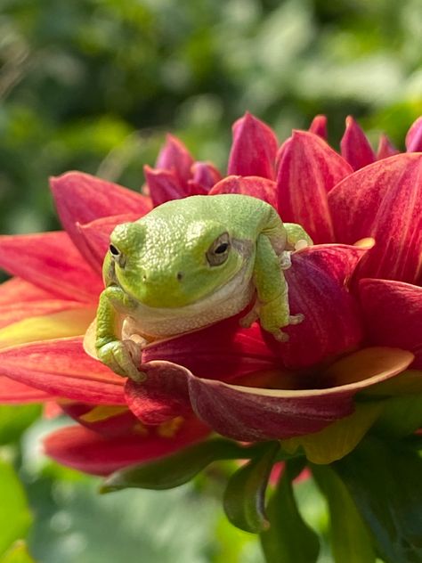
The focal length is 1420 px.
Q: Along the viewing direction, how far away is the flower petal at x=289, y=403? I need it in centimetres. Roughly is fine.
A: 18
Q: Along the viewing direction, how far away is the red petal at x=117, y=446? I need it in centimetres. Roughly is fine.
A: 22
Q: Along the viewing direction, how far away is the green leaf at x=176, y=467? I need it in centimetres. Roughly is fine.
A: 21
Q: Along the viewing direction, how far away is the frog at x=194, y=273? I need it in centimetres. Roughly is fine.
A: 18
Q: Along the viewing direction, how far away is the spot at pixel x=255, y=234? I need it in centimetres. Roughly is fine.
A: 18
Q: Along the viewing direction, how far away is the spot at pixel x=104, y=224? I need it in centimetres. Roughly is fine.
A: 21
